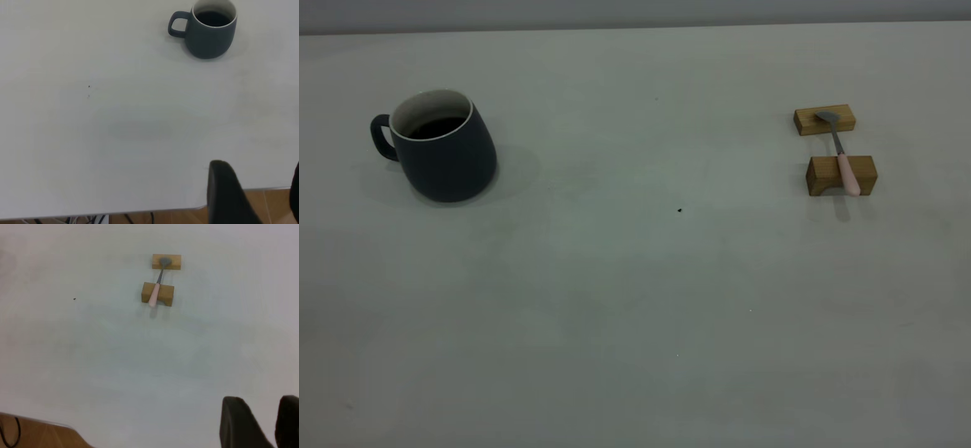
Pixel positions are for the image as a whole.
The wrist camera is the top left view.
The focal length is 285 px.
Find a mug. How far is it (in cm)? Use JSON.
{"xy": [210, 30], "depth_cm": 49.6}
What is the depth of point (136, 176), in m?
0.472
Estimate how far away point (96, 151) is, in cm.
49.2
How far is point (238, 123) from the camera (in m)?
0.511
